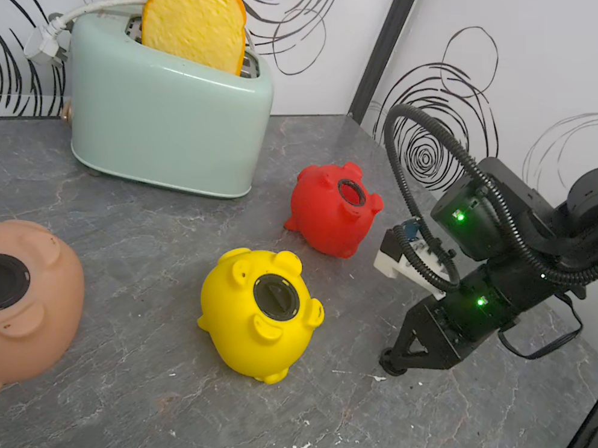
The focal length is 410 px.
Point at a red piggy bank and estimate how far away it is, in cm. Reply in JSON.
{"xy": [335, 209], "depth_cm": 51.3}
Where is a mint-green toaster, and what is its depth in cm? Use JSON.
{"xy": [167, 121], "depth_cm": 47.0}
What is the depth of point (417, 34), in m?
0.849
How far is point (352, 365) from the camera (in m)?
0.466
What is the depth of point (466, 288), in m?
0.391
